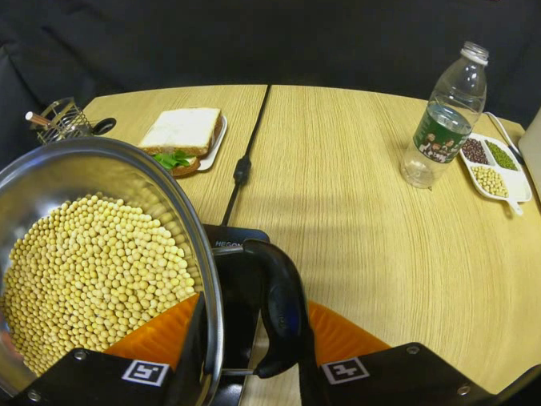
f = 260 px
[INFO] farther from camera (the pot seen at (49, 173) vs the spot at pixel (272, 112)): spot at pixel (272, 112)
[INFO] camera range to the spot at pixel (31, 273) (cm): 14.6
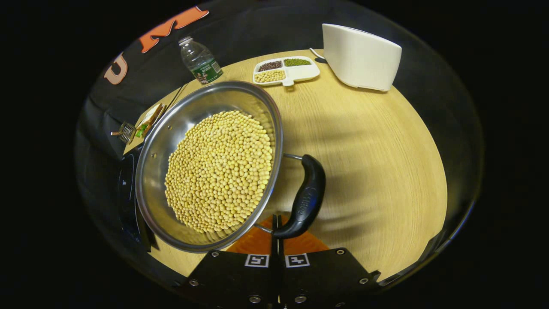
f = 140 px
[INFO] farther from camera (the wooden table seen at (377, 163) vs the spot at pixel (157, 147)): spot at pixel (157, 147)
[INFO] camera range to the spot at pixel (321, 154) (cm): 16.6
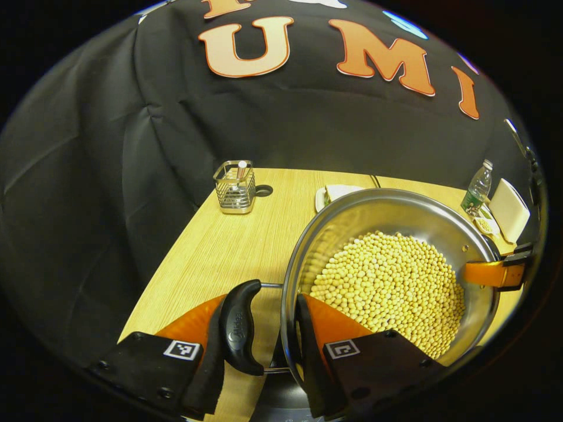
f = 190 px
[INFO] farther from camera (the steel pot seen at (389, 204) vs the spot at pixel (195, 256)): spot at pixel (195, 256)
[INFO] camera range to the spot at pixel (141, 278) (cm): 56.5
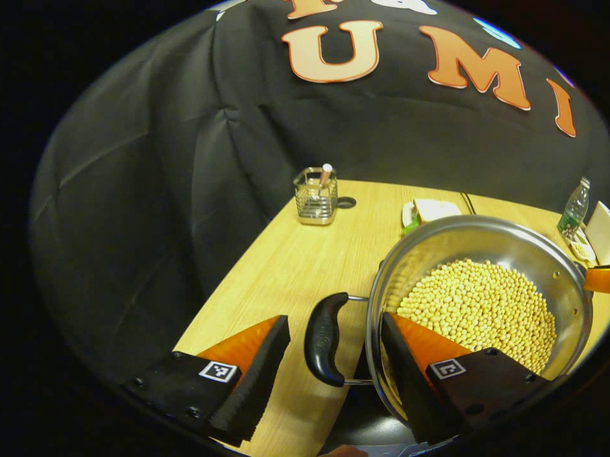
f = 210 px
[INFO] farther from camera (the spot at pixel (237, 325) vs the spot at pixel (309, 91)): spot at pixel (309, 91)
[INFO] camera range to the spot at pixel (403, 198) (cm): 50.0
